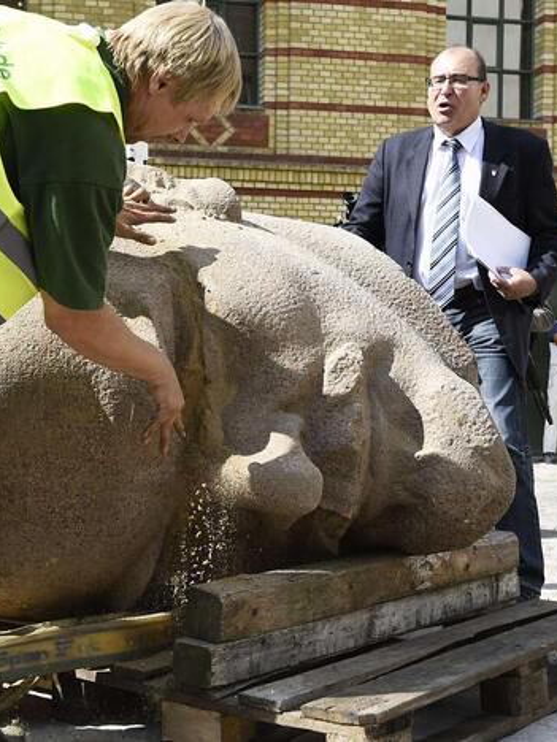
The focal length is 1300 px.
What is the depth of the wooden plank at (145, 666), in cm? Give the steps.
Opposite edges: (111, 672), (172, 654)
Physical size ≈ 14.7 cm
Apparent size = sqrt((172 - 111)^2 + (672 - 654)^2) = 64 px
Depth = focal length * physical size / apparent size = 1300 * 14.7 / 64 = 298.6 cm
